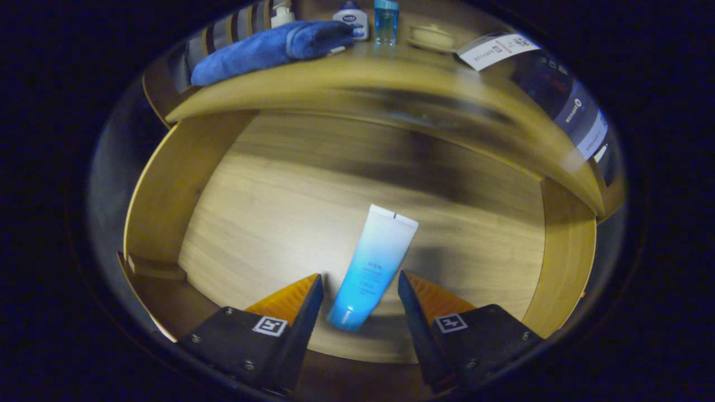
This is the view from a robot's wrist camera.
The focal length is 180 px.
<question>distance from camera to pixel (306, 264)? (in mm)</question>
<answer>It's about 164 millimetres away.</answer>
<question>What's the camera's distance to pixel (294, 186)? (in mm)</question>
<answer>Roughly 187 millimetres.</answer>
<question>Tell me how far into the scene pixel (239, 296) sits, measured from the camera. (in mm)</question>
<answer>152 millimetres from the camera.</answer>
